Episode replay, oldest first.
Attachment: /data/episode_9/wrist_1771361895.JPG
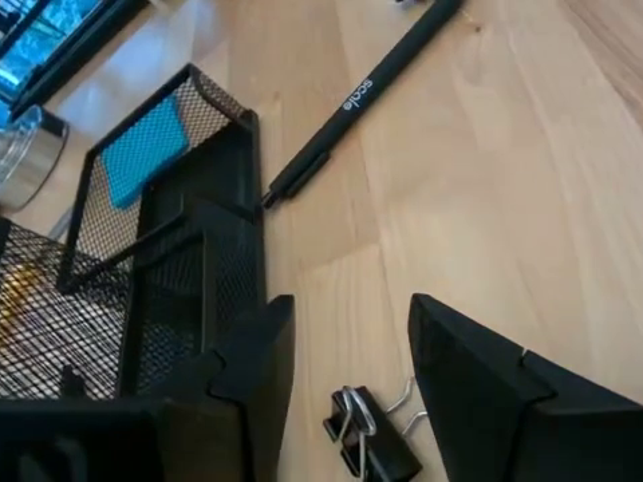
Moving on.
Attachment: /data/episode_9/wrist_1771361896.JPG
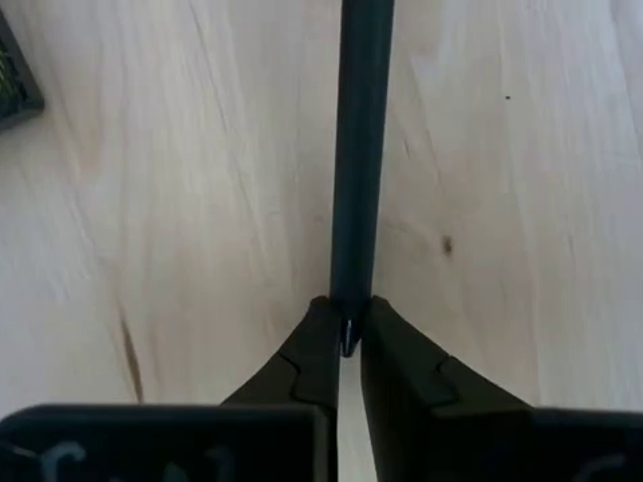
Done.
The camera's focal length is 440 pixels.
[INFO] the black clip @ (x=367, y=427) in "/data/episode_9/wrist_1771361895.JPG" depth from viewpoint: 145 mm
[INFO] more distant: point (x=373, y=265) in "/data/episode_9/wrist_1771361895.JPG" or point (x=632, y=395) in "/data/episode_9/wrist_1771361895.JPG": point (x=373, y=265) in "/data/episode_9/wrist_1771361895.JPG"
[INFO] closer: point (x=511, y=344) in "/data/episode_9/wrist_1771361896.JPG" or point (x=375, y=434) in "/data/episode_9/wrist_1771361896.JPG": point (x=375, y=434) in "/data/episode_9/wrist_1771361896.JPG"
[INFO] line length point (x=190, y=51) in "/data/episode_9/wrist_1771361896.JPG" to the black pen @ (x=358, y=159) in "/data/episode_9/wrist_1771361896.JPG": 45 mm
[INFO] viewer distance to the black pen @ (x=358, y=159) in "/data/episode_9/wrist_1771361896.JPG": 88 mm
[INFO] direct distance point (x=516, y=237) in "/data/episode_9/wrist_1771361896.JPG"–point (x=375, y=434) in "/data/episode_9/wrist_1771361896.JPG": 52 mm
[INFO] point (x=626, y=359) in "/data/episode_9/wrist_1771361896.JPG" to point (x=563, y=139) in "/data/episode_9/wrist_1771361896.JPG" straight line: 51 mm
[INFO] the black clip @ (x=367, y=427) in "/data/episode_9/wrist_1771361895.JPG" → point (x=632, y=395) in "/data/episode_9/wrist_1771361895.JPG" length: 76 mm
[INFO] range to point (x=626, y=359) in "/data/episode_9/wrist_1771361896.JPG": 98 mm
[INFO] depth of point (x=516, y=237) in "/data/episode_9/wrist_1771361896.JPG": 96 mm
